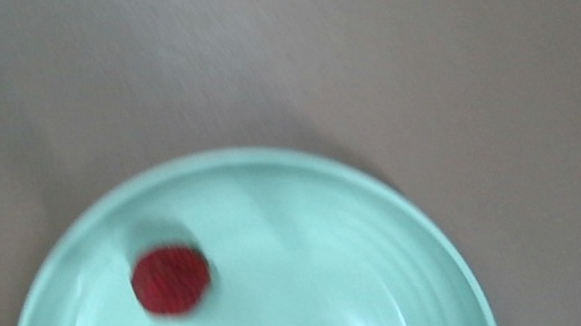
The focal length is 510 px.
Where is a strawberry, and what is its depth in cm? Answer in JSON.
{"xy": [172, 280], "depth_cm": 19.9}
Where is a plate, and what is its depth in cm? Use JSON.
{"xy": [425, 264], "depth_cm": 21.0}
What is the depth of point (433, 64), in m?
0.22
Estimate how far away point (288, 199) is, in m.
0.21
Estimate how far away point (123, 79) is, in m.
0.22
